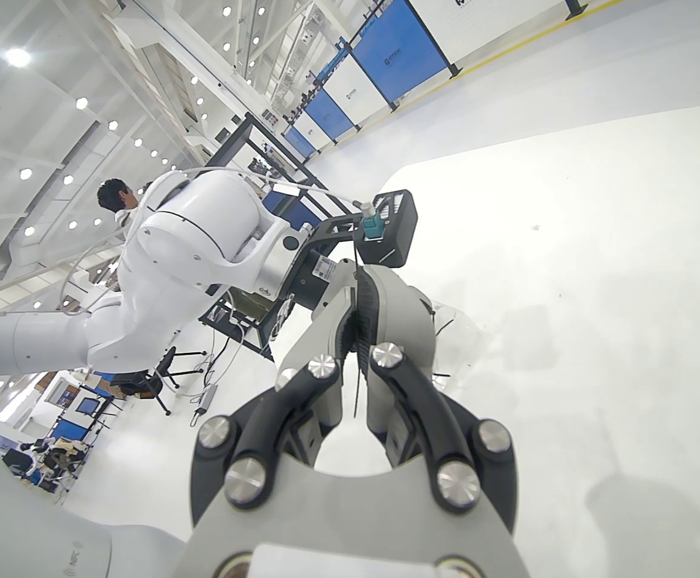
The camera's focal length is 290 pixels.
1. Checking: how far is point column 79, row 150 from my camera right now? Give it in m.
4.52 m.
2. Checking: how far is point column 617, row 454 from my camera right now? Give it in m.
0.18 m.
3. Checking: how far is point column 524, row 82 from my camera right now? Give it in m.
2.08 m.
4. Checking: how far is point column 504, row 70 from my camera right now? Give it in m.
2.45 m.
5. Checking: how far is point column 211, row 388 from my camera right now? Give it in m.
3.23 m.
6. Checking: how far is point column 198, row 126 from my camera right now? Give it in m.
5.55 m.
